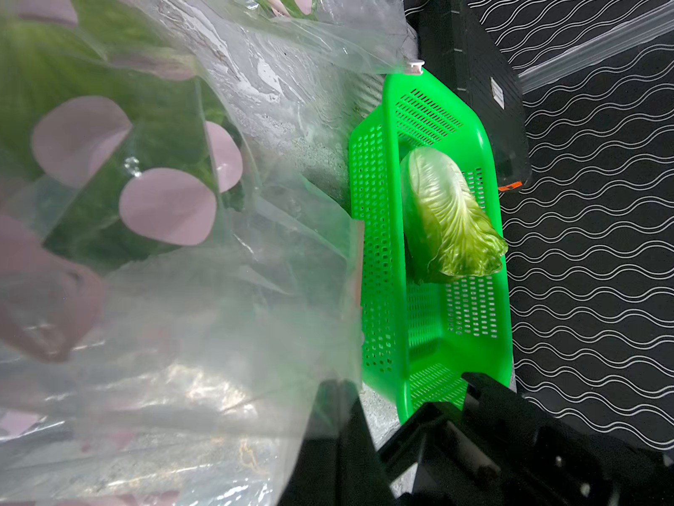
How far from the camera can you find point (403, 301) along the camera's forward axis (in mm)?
274

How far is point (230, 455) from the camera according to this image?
0.235 meters

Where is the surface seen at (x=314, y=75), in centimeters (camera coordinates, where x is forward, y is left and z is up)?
(32.7, 2.7, 19.8)

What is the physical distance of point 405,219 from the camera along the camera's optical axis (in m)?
0.384

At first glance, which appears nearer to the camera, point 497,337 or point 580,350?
point 497,337

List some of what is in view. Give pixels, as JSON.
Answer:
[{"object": "zip-top bag", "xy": [187, 333]}]

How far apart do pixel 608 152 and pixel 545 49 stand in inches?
10.23

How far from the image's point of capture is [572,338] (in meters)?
0.628

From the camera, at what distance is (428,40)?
0.479 meters

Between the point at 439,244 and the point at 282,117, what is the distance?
226 millimetres

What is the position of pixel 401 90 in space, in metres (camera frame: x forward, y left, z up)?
(0.313, -0.073, 0.173)

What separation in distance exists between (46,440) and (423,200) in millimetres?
376

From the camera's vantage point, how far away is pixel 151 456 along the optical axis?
0.658ft

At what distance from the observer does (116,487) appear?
0.188 metres

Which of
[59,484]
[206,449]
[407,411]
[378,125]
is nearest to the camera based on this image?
[59,484]

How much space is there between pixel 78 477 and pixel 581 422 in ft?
2.718

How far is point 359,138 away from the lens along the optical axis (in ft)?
1.078

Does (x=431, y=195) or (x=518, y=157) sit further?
(x=518, y=157)
